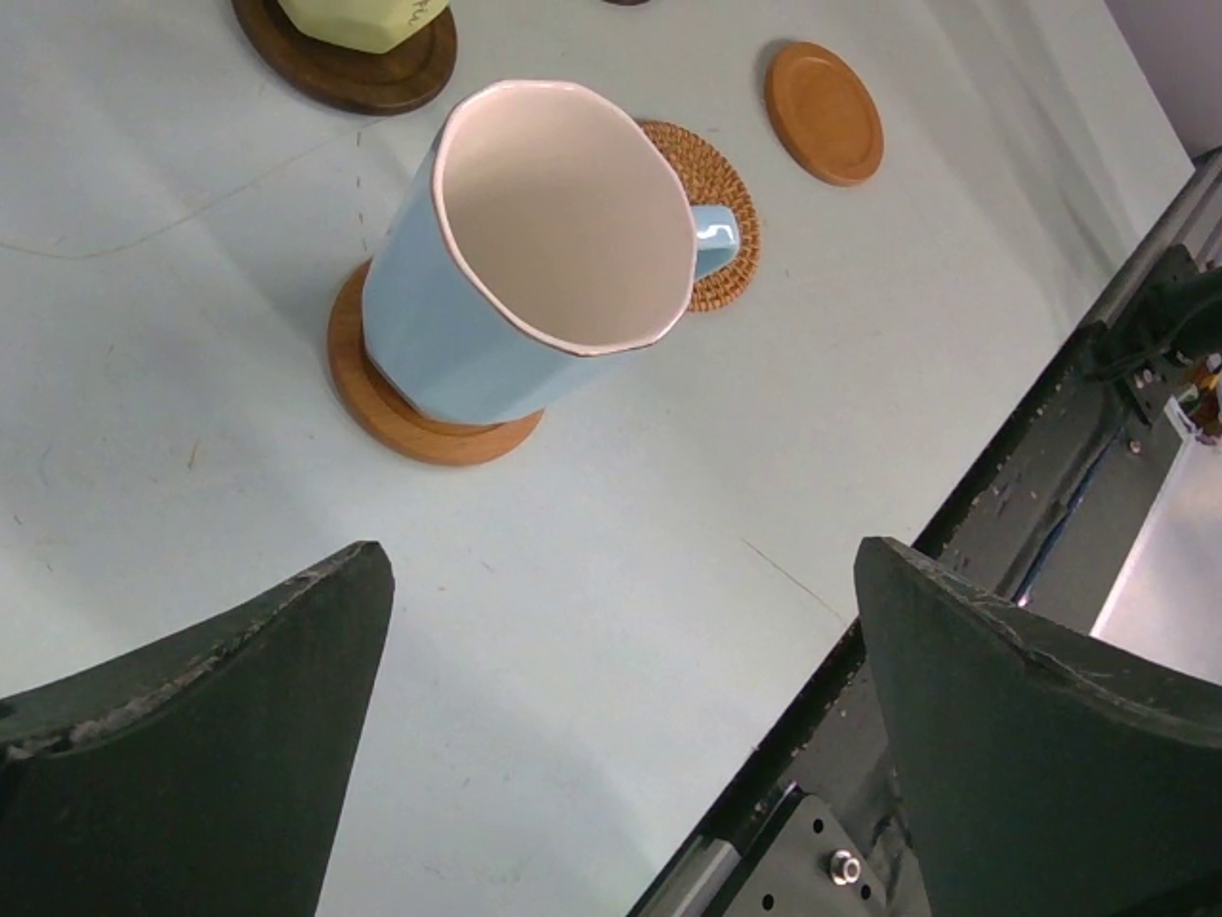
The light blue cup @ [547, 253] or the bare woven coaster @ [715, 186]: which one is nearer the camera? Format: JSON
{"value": "light blue cup"}
